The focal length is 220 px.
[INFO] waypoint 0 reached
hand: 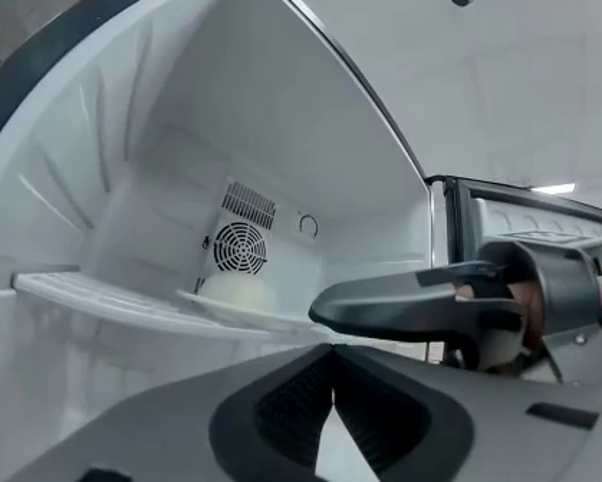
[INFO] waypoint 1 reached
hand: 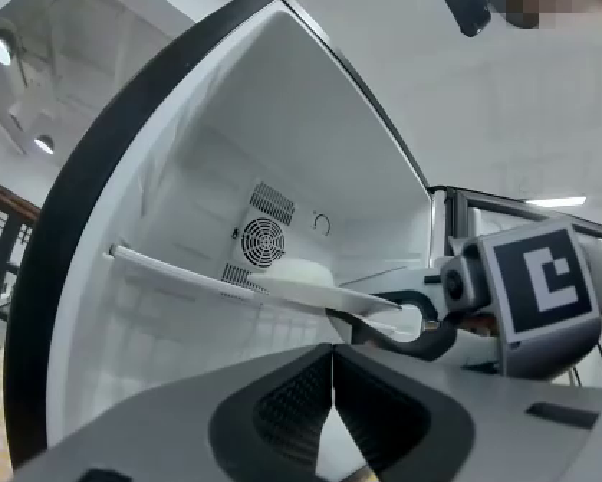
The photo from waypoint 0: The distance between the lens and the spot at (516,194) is 24.8 cm.
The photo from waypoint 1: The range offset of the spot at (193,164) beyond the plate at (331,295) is 12.8 cm.
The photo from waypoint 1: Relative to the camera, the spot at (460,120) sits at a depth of 223.3 cm.
